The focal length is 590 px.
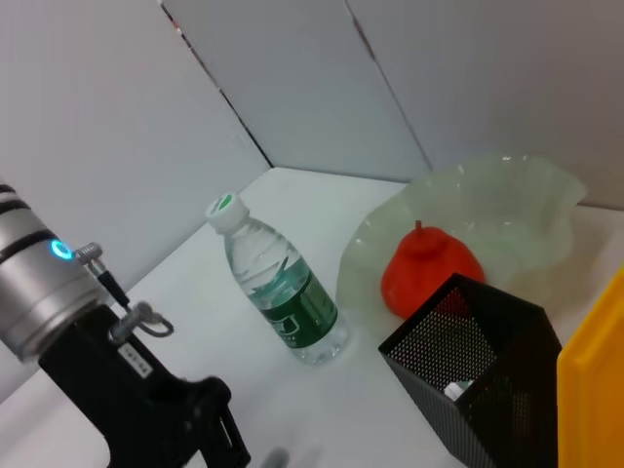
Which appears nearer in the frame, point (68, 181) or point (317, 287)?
point (317, 287)

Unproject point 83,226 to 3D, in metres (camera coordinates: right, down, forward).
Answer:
(-0.348, -0.013, 0.878)

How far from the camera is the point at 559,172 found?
49.3cm

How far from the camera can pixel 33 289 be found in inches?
13.92

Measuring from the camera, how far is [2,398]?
862 millimetres

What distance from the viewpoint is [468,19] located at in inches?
19.00

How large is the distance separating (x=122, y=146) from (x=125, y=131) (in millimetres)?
23

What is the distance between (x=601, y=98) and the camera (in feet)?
1.455

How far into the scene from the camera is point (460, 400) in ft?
0.979

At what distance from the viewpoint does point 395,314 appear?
1.644 feet

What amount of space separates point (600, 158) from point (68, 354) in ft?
1.379

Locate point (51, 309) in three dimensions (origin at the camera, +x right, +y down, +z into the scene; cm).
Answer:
(-15.9, 4.4, 35.4)

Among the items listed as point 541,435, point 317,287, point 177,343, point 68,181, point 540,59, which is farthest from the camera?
point 68,181

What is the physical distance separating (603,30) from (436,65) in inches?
6.54

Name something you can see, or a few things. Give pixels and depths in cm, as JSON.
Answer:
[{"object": "fruit plate", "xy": [508, 201], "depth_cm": 54.7}, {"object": "orange", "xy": [428, 272], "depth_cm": 48.4}]

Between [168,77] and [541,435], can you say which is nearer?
[541,435]

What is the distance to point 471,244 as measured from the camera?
563 millimetres

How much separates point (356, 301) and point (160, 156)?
1.701 feet
